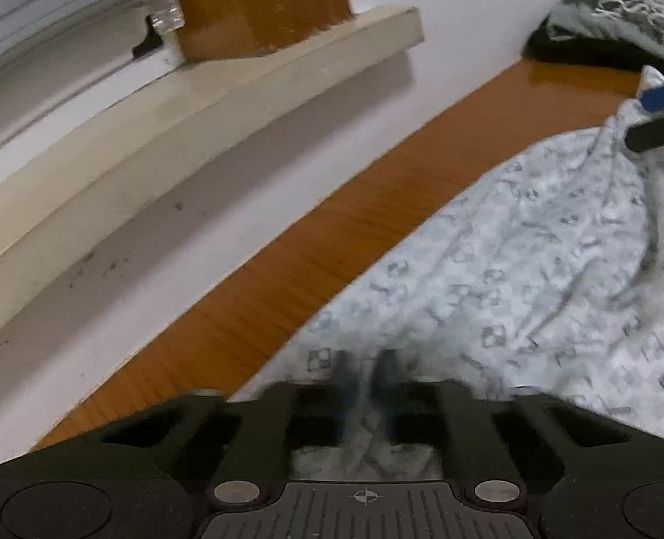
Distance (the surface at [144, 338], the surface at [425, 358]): 172 millimetres
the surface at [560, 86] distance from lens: 380 millimetres
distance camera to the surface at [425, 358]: 166 millimetres
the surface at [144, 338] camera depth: 252 millimetres
